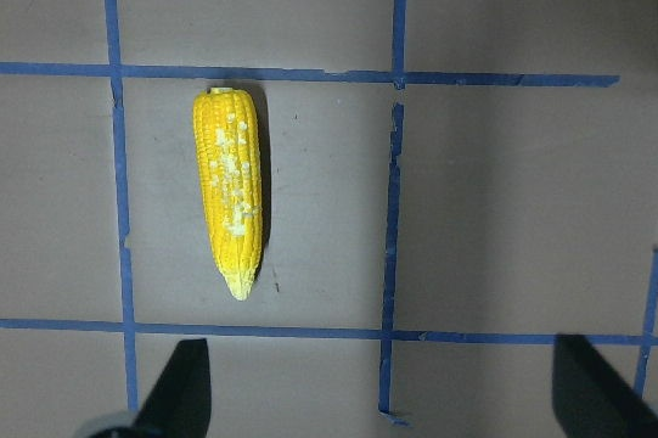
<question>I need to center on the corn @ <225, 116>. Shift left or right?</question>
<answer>Left.</answer>
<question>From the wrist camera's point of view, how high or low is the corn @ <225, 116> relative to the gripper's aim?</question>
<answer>5.1 centimeters up.</answer>
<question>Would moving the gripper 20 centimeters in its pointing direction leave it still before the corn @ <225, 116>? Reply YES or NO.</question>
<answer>YES.</answer>
